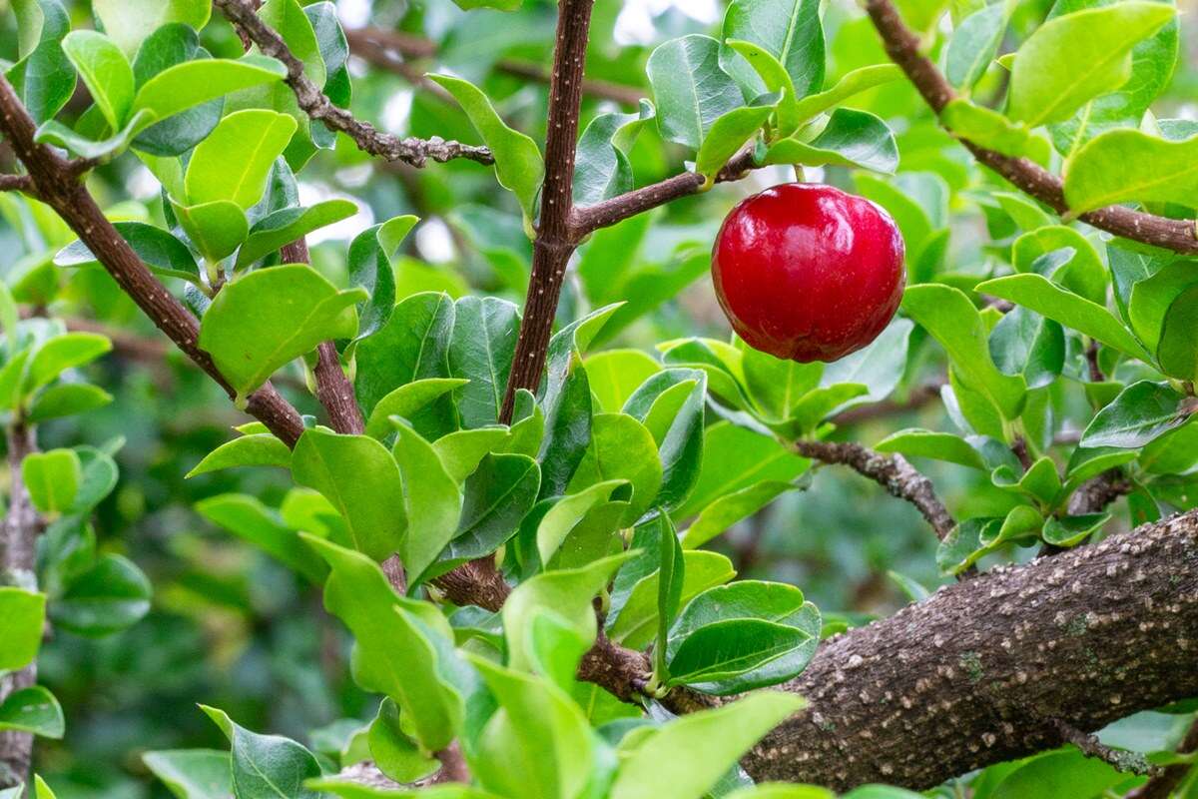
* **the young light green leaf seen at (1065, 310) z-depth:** 24.6 centimetres.
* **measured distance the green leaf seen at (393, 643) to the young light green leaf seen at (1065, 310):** 9.9 centimetres.
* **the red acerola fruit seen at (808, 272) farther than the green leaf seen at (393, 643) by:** 4.1 centimetres.
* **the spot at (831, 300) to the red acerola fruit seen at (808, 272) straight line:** 0.4 centimetres.
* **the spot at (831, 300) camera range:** 24.1 centimetres.
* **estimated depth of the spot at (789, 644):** 22.6 centimetres.
